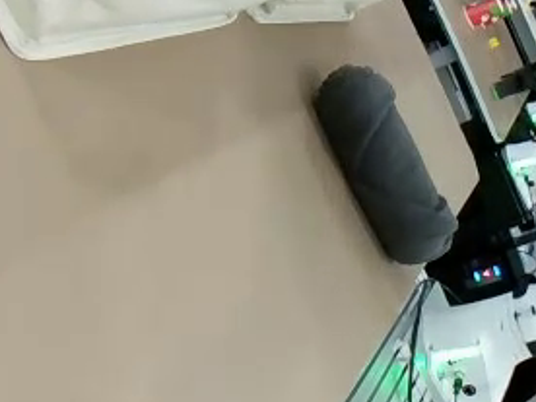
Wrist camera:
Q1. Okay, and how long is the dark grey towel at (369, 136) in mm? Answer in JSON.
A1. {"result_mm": 210}

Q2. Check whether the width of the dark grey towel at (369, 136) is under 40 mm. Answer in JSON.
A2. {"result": false}

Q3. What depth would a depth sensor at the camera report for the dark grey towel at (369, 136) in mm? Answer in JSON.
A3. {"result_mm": 671}

